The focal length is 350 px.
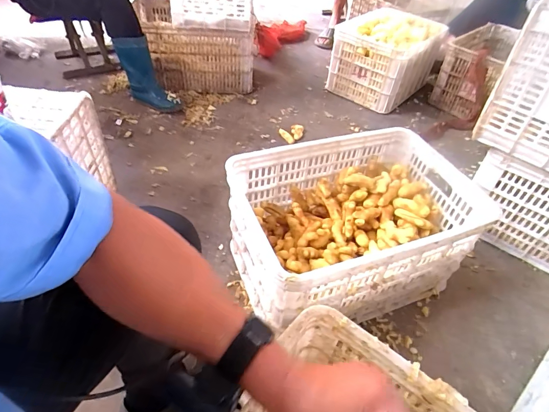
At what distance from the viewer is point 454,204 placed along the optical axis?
0.831 m

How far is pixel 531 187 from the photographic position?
0.868 metres

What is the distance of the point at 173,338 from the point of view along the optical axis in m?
0.303

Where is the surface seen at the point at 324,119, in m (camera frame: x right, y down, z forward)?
(0.217, -0.372, 1.482)

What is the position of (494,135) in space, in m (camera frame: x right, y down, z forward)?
(0.547, -0.176, 0.845)

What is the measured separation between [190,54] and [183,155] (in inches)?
20.26

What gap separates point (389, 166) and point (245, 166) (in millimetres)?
447

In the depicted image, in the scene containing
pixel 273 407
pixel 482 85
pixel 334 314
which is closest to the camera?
pixel 273 407

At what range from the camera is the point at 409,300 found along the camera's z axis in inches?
34.35

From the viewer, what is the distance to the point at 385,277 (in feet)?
2.328

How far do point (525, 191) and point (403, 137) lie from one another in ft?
1.113

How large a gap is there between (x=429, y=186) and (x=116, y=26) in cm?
122.2

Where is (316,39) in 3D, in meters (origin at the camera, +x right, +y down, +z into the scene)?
(0.251, -1.003, 2.057)

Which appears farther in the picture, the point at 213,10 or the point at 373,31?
the point at 373,31

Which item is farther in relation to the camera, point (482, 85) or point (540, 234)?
point (482, 85)

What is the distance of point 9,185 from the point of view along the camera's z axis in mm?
227

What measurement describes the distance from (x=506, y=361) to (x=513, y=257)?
332 millimetres

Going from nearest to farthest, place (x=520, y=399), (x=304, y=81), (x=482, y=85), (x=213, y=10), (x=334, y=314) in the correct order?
(x=334, y=314)
(x=520, y=399)
(x=213, y=10)
(x=482, y=85)
(x=304, y=81)

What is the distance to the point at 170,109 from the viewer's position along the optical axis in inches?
56.40

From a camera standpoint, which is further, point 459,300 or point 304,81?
point 304,81

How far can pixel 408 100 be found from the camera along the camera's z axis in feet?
5.264

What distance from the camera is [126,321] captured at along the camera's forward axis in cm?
31.7

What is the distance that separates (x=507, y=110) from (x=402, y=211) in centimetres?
34.0
